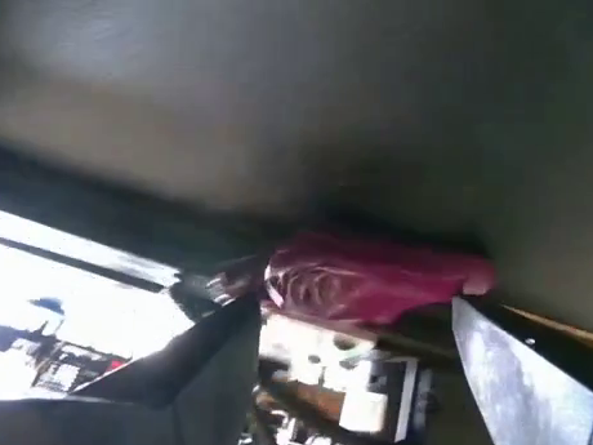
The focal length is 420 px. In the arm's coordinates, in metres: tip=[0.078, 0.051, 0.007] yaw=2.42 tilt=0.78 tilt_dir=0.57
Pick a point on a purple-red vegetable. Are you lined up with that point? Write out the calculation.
Purple-red vegetable: pixel (370, 284)
Where the gripper would land if lowered straight down: (360, 309)
Offset right in the image ≈ 0.001 m
Offset up in the image ≈ 0.011 m
Image right, in the arm's axes = (cos(yaw), sin(yaw)) = (cos(2.42), sin(2.42)) = (-0.751, 0.661)
Image up, in the arm's axes = (-sin(yaw), cos(yaw)) = (-0.661, -0.751)
Move = offset right × image right + offset up × image up = 0.001 × (-0.751, 0.661) + 0.011 × (-0.661, -0.751) = (-0.008, -0.008) m
Target = tip + move = (0.078, 0.051) + (-0.008, -0.008) = (0.070, 0.043) m
Distance to move = √((-0.008)² + (-0.008)²) = 0.011 m
Lined up (within 0.02 m)? 0.011 < 0.02, so yes
